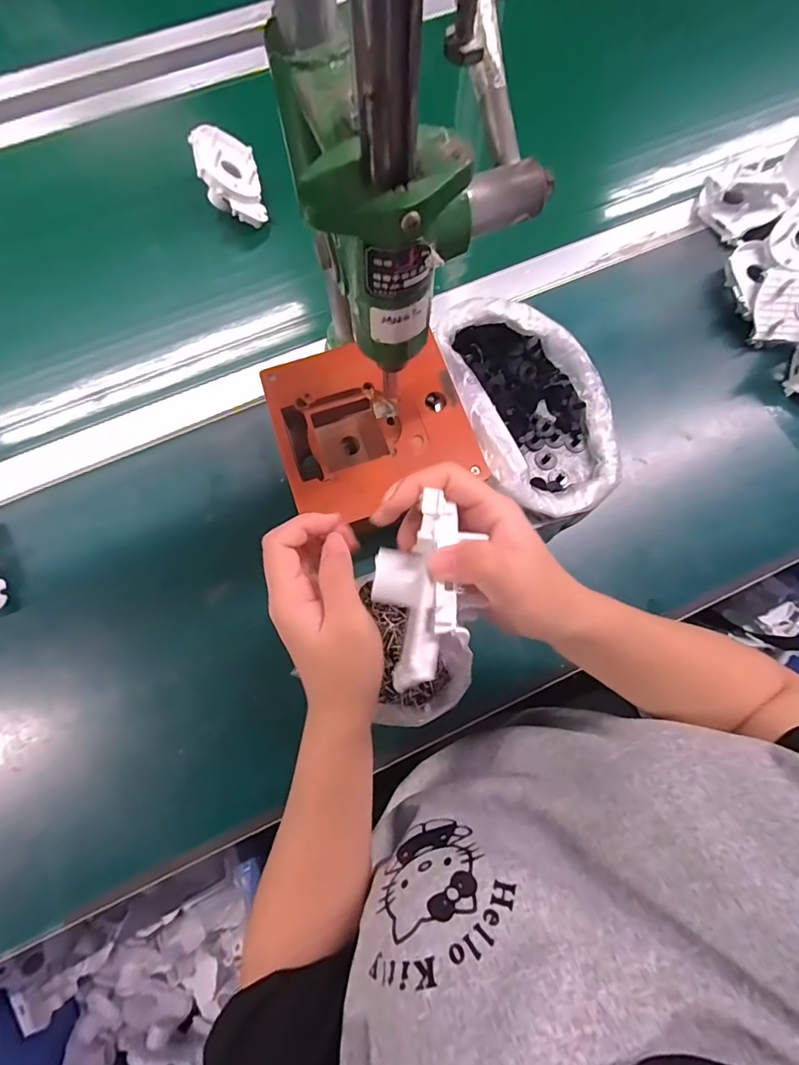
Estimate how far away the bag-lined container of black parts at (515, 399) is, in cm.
42.9
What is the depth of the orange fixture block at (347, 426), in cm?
39.3
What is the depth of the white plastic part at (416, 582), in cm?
23.3
